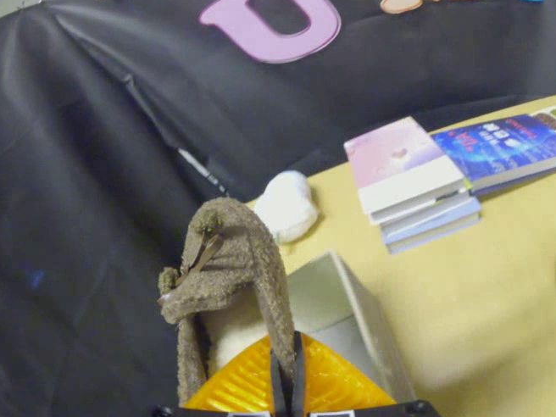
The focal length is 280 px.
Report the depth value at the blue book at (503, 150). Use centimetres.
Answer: 35 centimetres
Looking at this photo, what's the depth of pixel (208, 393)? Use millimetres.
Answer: 79 millimetres
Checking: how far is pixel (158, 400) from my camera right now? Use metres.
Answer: 0.43 metres
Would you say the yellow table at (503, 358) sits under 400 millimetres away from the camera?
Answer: Yes
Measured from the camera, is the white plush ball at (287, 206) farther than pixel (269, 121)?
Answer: No
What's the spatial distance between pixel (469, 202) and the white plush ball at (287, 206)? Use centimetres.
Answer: 32 centimetres
